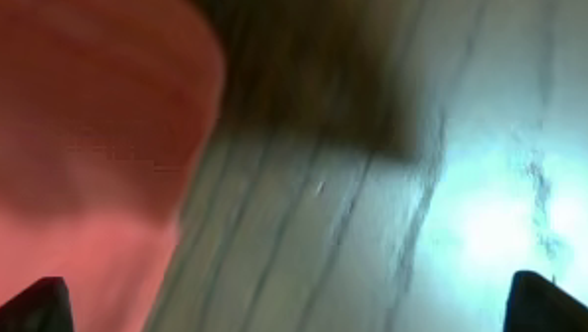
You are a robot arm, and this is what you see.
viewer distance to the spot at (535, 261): 127 mm
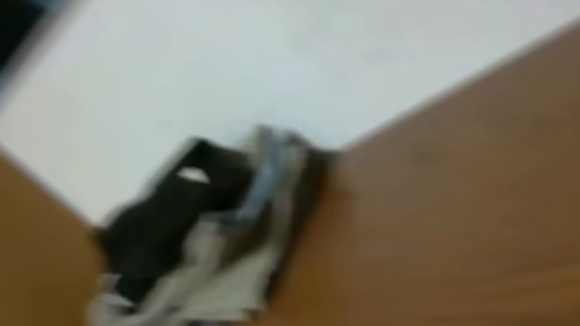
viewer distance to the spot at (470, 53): 627 mm
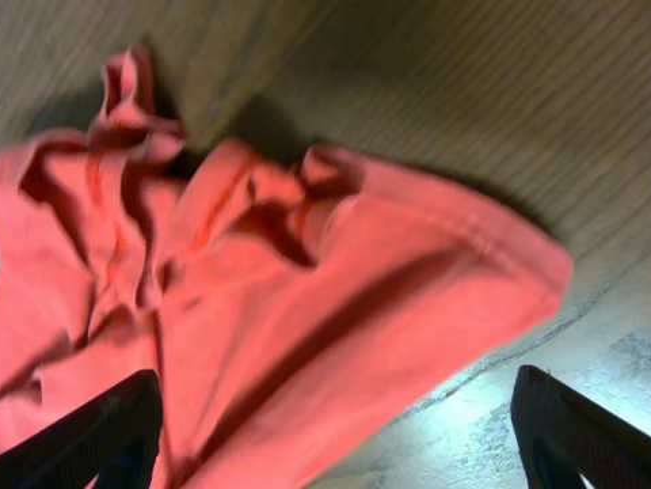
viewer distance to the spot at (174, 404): 250 mm
